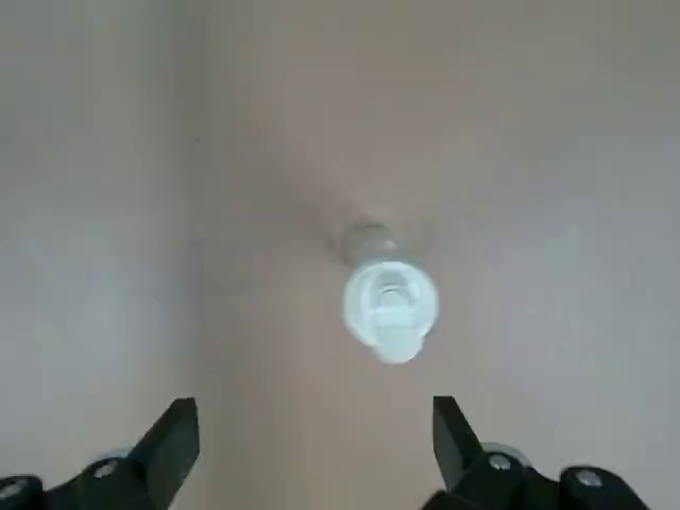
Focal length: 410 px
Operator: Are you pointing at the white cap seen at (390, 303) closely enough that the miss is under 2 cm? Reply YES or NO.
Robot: NO
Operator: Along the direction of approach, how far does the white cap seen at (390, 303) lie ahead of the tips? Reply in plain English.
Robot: The fingertips would come level with the white cap seen at (390, 303) after a forward move of 8.7 cm.
